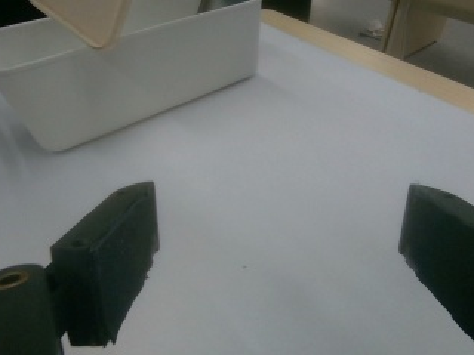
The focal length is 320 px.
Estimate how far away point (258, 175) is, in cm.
29.1
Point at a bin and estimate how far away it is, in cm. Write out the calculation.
Position in the image: (120, 76)
Endpoints: (3, 94), (258, 41)
Apparent size = sqrt((258 - 3)**2 + (94 - 41)**2) = 260 px
Physical size ~ 25.8 cm
Distance from the camera = focal length * physical size / apparent size = 320 * 25.8 / 260 = 31.8 cm
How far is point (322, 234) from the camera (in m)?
0.25
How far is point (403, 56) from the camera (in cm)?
190.3
